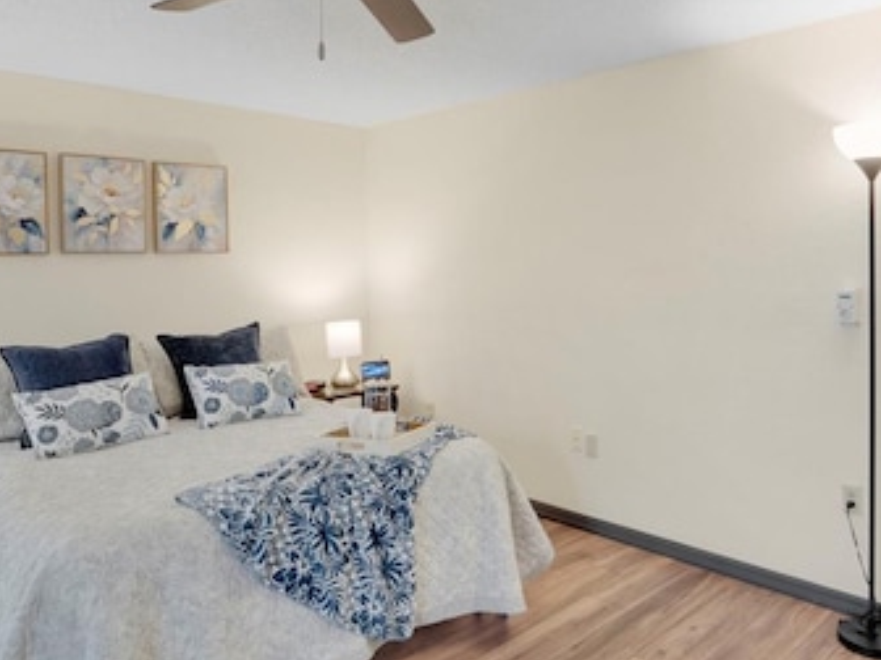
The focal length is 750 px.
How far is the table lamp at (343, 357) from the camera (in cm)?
453.9
